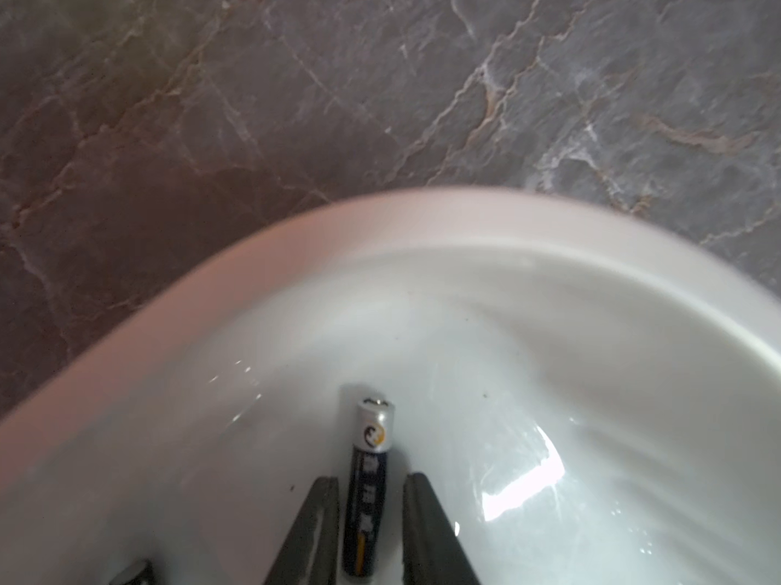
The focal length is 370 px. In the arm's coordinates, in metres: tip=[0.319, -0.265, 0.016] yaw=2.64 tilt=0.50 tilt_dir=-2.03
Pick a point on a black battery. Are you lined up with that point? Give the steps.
Black battery: pixel (372, 447)
Spot straight below the gripper: (371, 491)
Offset right in the picture ≈ 0.001 m
Offset up in the picture ≈ 0.011 m
Picture right, in the arm's axes = (cos(yaw), sin(yaw)) = (cos(2.64), sin(2.64)) = (-0.877, 0.481)
Picture up, in the arm's axes = (-sin(yaw), cos(yaw)) = (-0.481, -0.877)
Move = offset right · picture right + offset up · picture up = 0.001 · (-0.877, 0.481) + 0.011 · (-0.481, -0.877) = (-0.006, -0.009) m
New position = tip + move = (0.319, -0.265) + (-0.006, -0.009) = (0.313, -0.274) m
Length of the move = √((-0.006)² + (-0.009)²) = 0.011 m
Lined up (within 0.02 m)? 0.011 < 0.02, so yes
